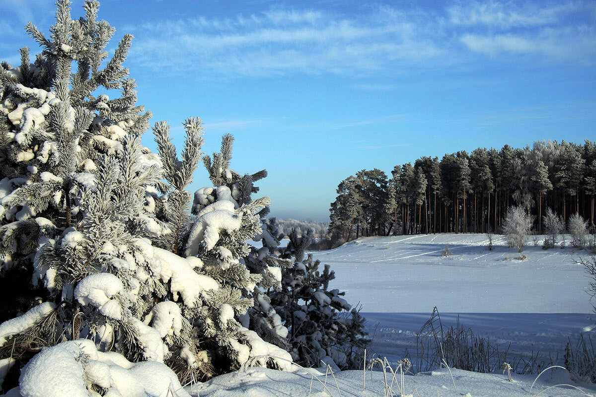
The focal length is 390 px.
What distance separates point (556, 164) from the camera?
145 feet

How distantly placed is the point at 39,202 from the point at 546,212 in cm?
4983

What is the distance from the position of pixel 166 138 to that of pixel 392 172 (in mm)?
51301

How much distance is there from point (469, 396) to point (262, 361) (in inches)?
49.0

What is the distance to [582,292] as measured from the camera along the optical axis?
15273 mm

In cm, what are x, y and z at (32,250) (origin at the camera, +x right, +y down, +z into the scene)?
(-176, 35, 259)

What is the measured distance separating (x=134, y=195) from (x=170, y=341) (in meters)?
0.88

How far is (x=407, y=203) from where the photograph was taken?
50875mm

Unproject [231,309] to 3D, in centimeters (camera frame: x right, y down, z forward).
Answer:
(-41, 68, 238)

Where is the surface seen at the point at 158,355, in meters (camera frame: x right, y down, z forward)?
(-0.74, 0.84, 2.09)

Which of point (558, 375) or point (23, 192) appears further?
point (558, 375)

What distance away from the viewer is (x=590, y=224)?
39438mm

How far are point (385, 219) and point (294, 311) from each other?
157ft

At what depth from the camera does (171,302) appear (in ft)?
7.48

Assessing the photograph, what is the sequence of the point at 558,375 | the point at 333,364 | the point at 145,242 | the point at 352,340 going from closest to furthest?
the point at 145,242 < the point at 558,375 < the point at 333,364 < the point at 352,340

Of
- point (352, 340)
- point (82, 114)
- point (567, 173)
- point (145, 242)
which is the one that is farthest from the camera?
point (567, 173)

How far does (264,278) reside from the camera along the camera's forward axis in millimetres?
3127

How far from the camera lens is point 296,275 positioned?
199 inches

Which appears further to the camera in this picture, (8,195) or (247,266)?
(247,266)

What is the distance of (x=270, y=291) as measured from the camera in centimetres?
527

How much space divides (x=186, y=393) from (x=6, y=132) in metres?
2.51

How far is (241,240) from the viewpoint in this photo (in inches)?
94.2
